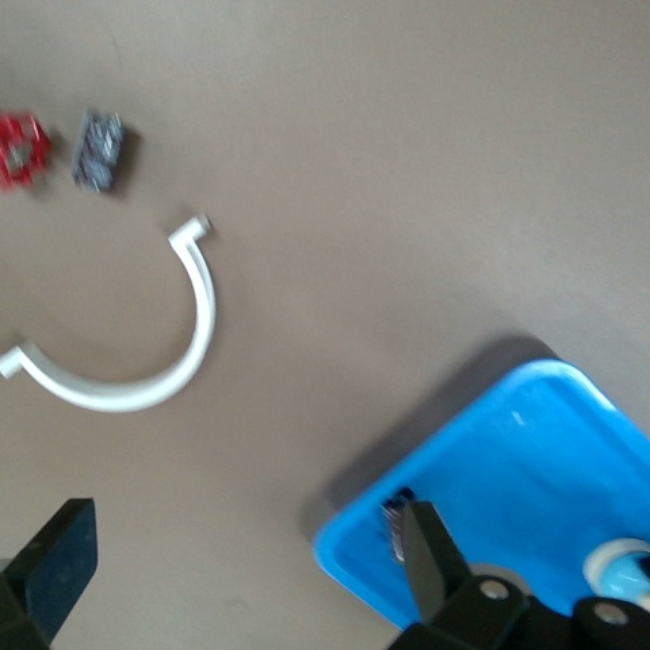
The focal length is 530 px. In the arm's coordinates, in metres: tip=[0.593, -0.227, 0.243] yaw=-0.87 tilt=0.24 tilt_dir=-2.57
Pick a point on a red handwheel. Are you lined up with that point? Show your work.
Red handwheel: pixel (15, 142)
Spot straight below the gripper: (278, 308)
Error right in the image ≈ -0.163 m
Error up in the image ≈ 0.122 m
Image right, in the arm's axes = (cos(yaw), sin(yaw)) = (cos(-0.87), sin(-0.87)) = (0.645, -0.764)
Image up, in the arm's axes = (-sin(yaw), cos(yaw)) = (0.764, 0.645)
Move = error right * image right + error up * image up = -0.163 * (0.645, -0.764) + 0.122 * (0.764, 0.645) = (-0.012, 0.203) m
Target = tip + move = (0.593, -0.227) + (-0.012, 0.203) = (0.581, -0.024) m
Length of the move = sqrt((-0.012)^2 + 0.203^2) = 0.203 m
Lined up (within 0.02 m)? 0.203 >= 0.02, so no
